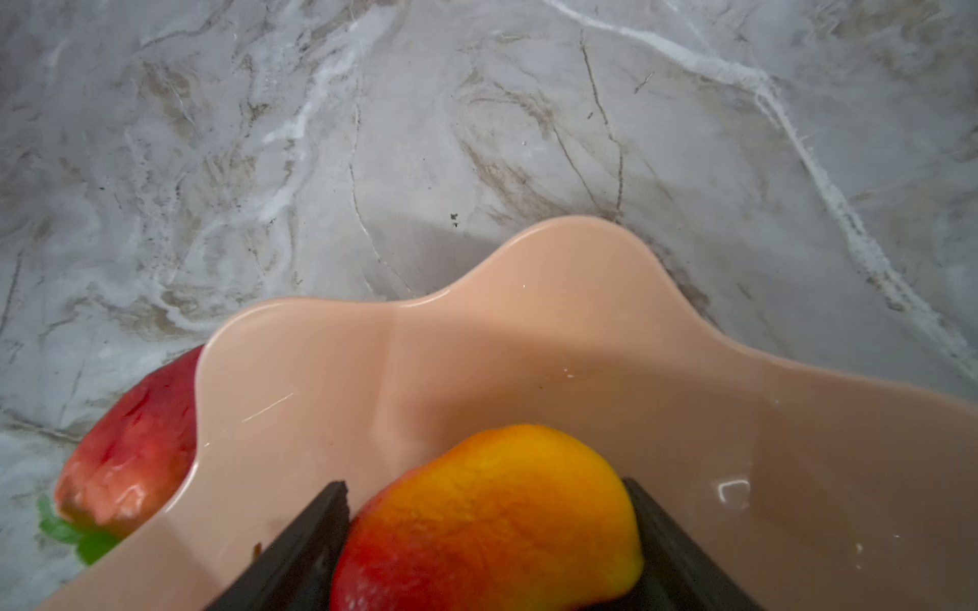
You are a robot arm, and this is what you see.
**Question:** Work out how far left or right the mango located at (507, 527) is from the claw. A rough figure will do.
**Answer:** 5 mm right

